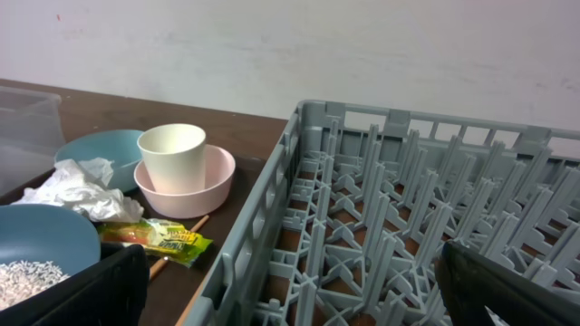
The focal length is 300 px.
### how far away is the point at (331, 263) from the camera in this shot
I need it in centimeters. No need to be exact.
Around 29 centimeters.

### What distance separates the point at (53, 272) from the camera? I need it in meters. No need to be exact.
Somewhere near 0.27 meters.

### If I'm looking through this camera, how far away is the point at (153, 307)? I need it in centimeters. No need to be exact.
Roughly 25 centimeters.

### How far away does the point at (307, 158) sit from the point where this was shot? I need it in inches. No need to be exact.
The camera is 18 inches from the point at (307, 158).

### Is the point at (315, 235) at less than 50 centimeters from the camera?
yes

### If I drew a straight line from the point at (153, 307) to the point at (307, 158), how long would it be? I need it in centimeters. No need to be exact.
~29 centimeters

